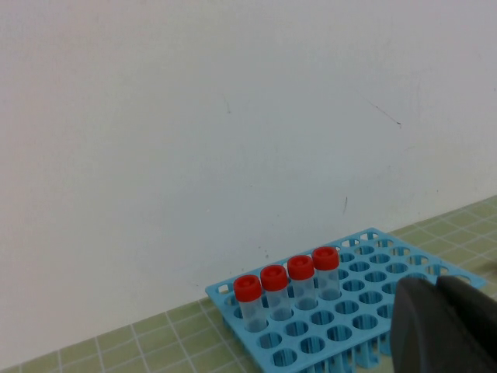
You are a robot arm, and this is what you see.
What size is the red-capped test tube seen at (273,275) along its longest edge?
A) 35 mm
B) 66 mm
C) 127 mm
B
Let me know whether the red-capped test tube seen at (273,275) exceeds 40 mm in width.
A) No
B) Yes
A
